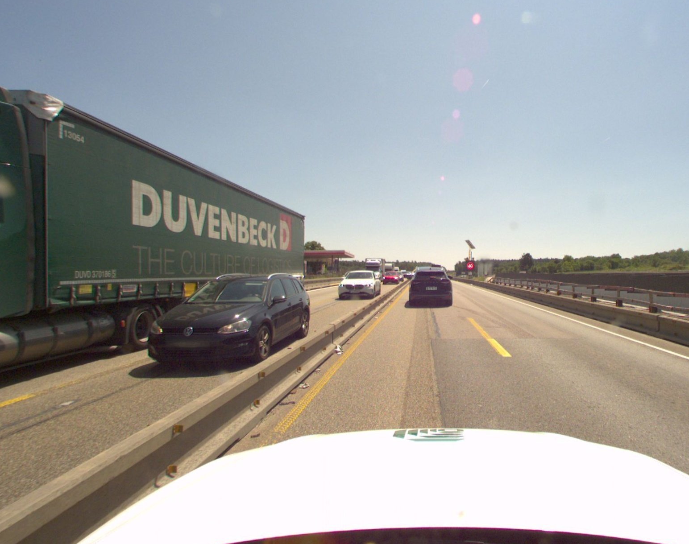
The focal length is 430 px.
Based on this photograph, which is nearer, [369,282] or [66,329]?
[66,329]

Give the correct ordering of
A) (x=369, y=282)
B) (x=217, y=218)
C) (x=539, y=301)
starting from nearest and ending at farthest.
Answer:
(x=217, y=218)
(x=539, y=301)
(x=369, y=282)

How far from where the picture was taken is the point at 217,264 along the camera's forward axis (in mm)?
12167

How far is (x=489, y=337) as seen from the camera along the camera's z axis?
918 cm

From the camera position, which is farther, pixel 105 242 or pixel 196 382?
pixel 105 242

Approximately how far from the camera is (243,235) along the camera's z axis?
1387 cm

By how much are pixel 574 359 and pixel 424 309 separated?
31.8 feet

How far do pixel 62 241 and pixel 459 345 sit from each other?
6.69 metres

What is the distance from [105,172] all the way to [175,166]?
7.06 ft

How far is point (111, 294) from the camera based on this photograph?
8.37m

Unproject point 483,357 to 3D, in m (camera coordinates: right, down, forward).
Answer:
(2.38, 1.43, 7.03)

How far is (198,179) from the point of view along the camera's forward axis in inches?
443

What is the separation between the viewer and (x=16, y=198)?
6.71 meters

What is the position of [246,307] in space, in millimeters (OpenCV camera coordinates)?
(-1617, 612, 8028)

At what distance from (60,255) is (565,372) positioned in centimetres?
760

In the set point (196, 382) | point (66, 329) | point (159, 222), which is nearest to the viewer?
point (196, 382)

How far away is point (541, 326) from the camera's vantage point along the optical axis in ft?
34.6

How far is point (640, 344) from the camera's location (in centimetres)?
791

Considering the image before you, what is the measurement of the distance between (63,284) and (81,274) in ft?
1.15

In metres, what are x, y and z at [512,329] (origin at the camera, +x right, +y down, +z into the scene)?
(4.24, 1.42, 10.20)

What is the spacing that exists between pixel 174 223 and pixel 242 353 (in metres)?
4.03

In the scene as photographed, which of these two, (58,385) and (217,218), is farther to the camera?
(217,218)

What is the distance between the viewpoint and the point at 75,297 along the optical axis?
7630mm
